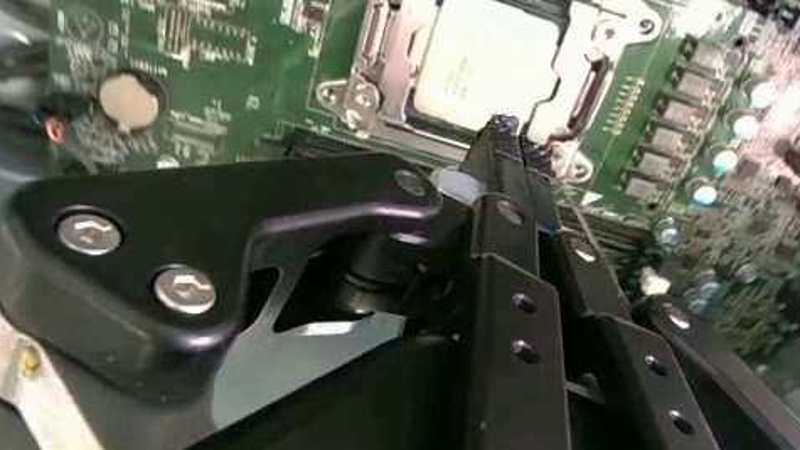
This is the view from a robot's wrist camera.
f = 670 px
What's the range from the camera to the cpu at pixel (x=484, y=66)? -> About 8.6 inches.
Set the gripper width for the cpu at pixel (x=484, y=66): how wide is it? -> About 1.8 inches.
